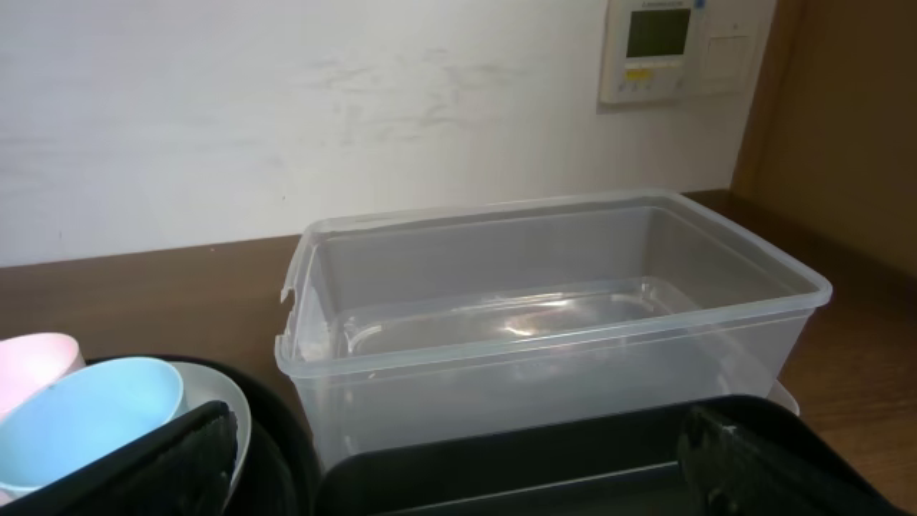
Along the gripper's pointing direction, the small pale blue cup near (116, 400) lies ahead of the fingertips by 117 mm.
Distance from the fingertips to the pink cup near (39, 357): 292 mm.
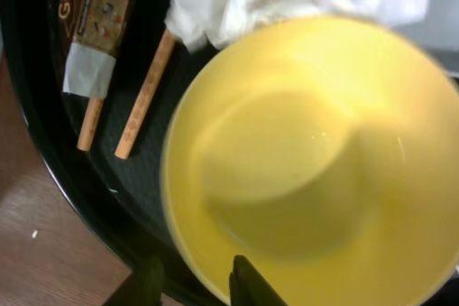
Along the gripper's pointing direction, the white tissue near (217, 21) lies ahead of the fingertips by 64 mm.
